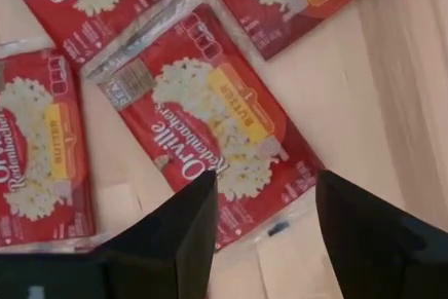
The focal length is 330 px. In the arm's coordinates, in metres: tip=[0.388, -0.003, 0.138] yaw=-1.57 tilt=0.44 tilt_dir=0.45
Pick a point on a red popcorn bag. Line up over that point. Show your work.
Red popcorn bag: pixel (19, 88)
Where the gripper would land: (291, 157)
Offset right in the image: about -0.220 m
Offset up in the image: about 0.053 m
Image right, in the arm's axes = (cos(yaw), sin(yaw)) = (cos(-1.57), sin(-1.57)) = (0.001, -1.000)
Image up, in the arm's axes = (-sin(yaw), cos(yaw)) = (1.000, 0.001)
Move = offset right * image right + offset up * image up = -0.220 * (0.001, -1.000) + 0.053 * (1.000, 0.001) = (0.053, 0.220) m
Target = tip + move = (0.388, -0.003) + (0.053, 0.220) = (0.441, 0.217) m
Length of the move = sqrt(0.053^2 + 0.220^2) = 0.226 m
Already lined up (within 0.02 m)? 0.226 >= 0.02, so no
